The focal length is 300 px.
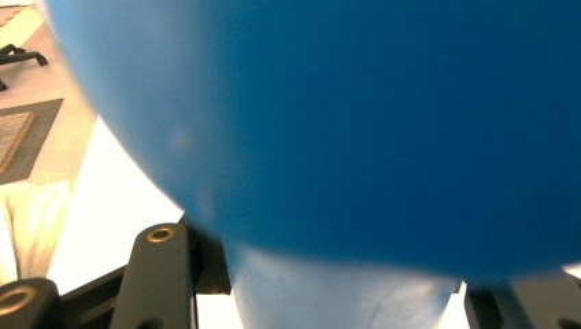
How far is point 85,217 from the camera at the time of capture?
0.628ft

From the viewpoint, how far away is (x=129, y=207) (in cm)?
19.5

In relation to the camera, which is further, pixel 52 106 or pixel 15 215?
pixel 52 106

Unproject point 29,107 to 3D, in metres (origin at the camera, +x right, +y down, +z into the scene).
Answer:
(-0.998, -0.217, 1.133)

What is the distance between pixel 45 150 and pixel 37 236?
807 mm

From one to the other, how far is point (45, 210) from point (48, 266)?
0.064m

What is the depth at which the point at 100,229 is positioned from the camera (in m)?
0.183

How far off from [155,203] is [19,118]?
1.228 meters

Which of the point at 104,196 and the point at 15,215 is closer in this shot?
the point at 104,196

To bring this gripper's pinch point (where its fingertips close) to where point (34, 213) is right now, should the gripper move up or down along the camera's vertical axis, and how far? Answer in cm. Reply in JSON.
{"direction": "down", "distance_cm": 4.8}

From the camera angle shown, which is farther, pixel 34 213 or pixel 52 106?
pixel 52 106

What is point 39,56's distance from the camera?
4.287 ft

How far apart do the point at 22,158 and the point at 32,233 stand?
823mm

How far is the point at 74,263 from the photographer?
0.167m

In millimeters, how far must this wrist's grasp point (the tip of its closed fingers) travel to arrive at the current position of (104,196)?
164

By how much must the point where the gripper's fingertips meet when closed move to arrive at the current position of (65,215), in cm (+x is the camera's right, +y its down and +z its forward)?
(-26.7, 5.3, 22.8)

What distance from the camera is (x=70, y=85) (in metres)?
1.230

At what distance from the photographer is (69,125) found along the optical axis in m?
1.025

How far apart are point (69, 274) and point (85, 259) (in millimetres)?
10

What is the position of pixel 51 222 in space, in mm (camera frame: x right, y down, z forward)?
(-267, 65, 330)

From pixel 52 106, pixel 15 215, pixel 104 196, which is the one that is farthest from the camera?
pixel 52 106

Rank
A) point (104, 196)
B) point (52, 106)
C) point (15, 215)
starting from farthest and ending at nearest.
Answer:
1. point (52, 106)
2. point (15, 215)
3. point (104, 196)

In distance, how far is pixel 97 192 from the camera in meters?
0.207

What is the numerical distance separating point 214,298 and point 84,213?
11.4cm

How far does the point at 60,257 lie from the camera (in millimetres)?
172

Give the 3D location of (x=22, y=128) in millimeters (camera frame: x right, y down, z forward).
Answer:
(-910, -123, 1007)
